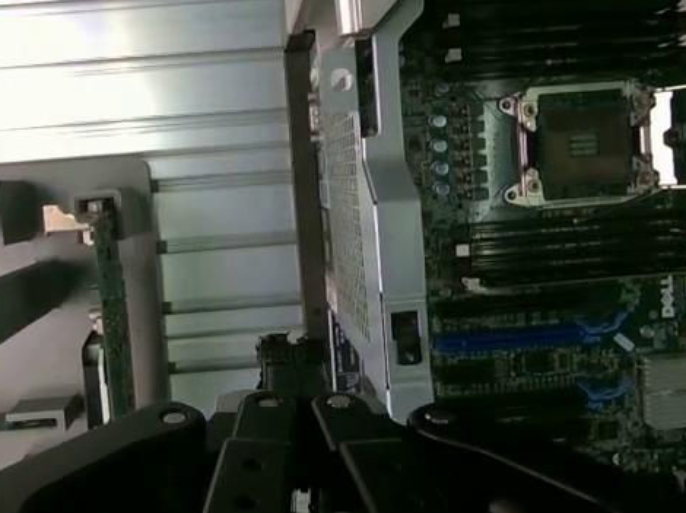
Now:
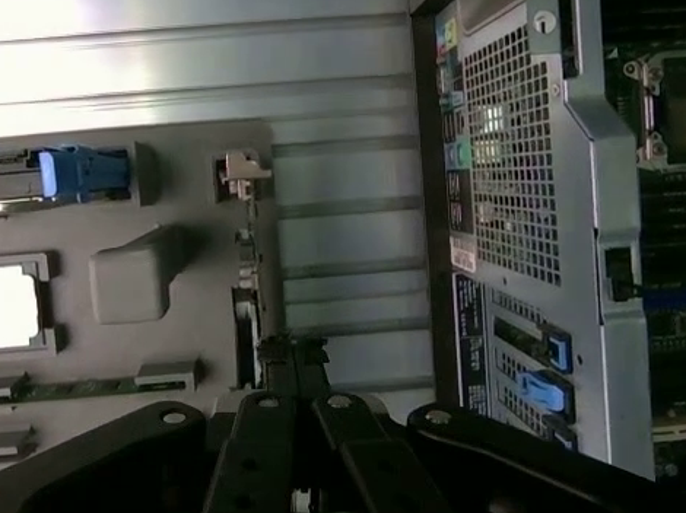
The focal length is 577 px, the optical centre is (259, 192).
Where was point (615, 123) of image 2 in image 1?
[403, 185]
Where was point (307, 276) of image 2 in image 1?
[186, 310]
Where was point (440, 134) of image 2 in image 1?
[315, 170]
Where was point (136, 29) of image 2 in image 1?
[20, 65]
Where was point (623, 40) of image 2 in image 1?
[500, 75]
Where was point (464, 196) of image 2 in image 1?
[330, 235]
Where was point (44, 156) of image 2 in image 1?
out of view
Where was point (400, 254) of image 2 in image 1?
[279, 289]
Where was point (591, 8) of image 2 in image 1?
[390, 65]
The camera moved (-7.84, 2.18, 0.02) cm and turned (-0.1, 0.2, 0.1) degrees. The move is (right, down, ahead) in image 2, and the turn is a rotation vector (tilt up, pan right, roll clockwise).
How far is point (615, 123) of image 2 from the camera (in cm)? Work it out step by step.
In image 1: (403, 185)
Lens distortion: small
Corrected for the turn = (403, 185) rotated by (0.1, -0.2, -0.1) degrees = (401, 184)
Parallax in x = 401 − 615 = -214 px
Pixels from centre = 401 − 259 = 142 px
Depth = (focal length × move right − pixels from centre × move ahead) / parallax = (577 × (-7.84) − 142 × 0.02) / (-214) = (-4523.68 − 2.84) / (-214) = -4526.52 / (-214) = 21.2 cm
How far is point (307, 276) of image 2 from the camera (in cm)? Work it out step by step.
In image 1: (186, 310)
Lens distortion: small
Corrected for the turn = (186, 310) rotated by (0.1, -0.2, -0.1) degrees = (184, 309)
Parallax in x = 184 − 307 = -123 px
Pixels from centre = 184 − 259 = -75 px
Depth = (focal length × move right − pixels from centre × move ahead) / parallax = (577 × (-7.84) − (-75) × 0.02) / (-123) = (-4523.68 − (-1.5)) / (-123) = -4522.18 / (-123) = 36.8 cm
